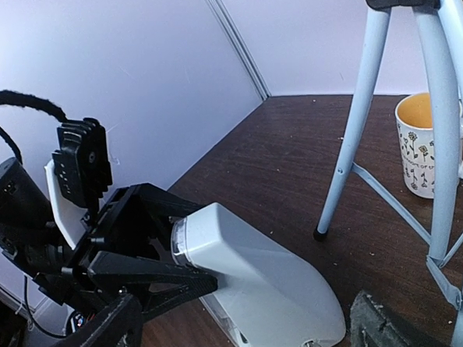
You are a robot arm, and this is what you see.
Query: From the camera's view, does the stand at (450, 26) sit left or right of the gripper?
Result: Right.
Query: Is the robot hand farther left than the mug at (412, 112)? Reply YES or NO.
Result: YES.
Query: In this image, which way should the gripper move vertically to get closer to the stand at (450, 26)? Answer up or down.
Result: Up.
